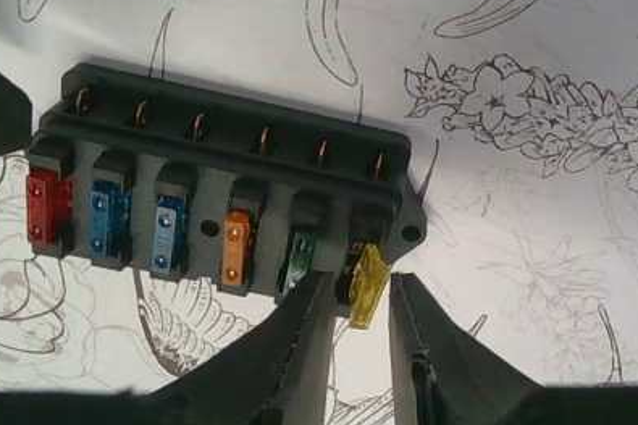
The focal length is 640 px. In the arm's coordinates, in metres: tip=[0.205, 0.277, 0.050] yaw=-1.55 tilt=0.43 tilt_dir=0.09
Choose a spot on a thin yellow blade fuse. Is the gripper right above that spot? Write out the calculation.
Thin yellow blade fuse: at (370, 278)
Going straight down, the gripper lands at: (349, 257)
Offset right in the image ≈ 0.006 m
Offset up in the image ≈ -0.003 m
Image right, in the arm's axes = (cos(yaw), sin(yaw)) = (cos(-1.55), sin(-1.55)) = (0.021, -1.000)
Image up, in the arm's axes = (-sin(yaw), cos(yaw)) = (1.000, 0.021)
Move = offset right × image right + offset up × image up = 0.006 × (0.021, -1.000) + (-0.003) × (1.000, 0.021) = (-0.003, -0.006) m
Goal = tip + move = (0.205, 0.277) + (-0.003, -0.006) = (0.202, 0.271) m
Length of the move = √((-0.003)² + (-0.006)²) = 0.007 m
Lined up (within 0.02 m)? 0.007 < 0.02, so yes
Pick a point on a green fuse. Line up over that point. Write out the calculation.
Green fuse: at (302, 238)
Going straight down, the gripper lands at: (349, 257)
Offset right in the image ≈ -0.011 m
Offset up in the image ≈ 0.006 m
Image right, in the arm's axes = (cos(yaw), sin(yaw)) = (cos(-1.55), sin(-1.55)) = (0.021, -1.000)
Image up, in the arm's axes = (-sin(yaw), cos(yaw)) = (1.000, 0.021)
Move = offset right × image right + offset up × image up = -0.011 × (0.021, -1.000) + 0.006 × (1.000, 0.021) = (0.006, 0.011) m
Goal = tip + move = (0.205, 0.277) + (0.006, 0.011) = (0.211, 0.288) m
Length of the move = √(0.006² + 0.011²) = 0.013 m
Lined up to begin with (within 0.02 m)? 0.013 < 0.02, so yes
